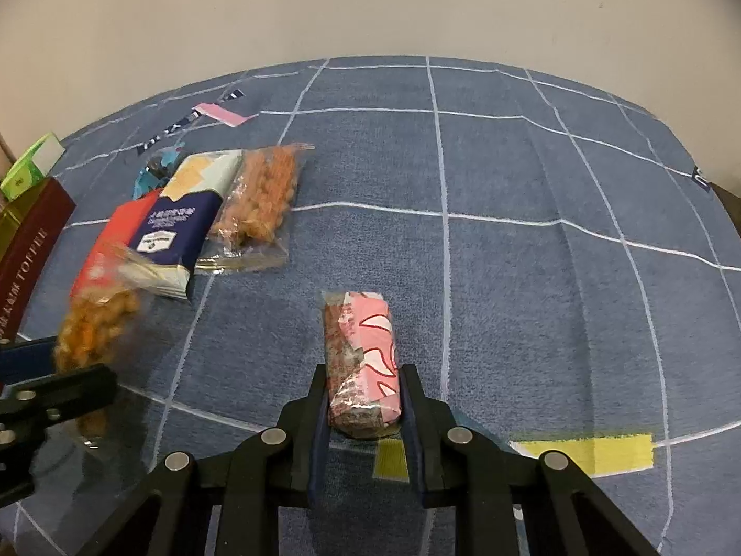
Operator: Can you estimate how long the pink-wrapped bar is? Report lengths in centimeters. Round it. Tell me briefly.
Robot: Approximately 5 centimeters.
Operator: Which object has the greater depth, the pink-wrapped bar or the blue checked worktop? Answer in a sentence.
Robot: The more distant is the blue checked worktop.
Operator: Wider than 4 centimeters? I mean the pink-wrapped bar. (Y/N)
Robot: N
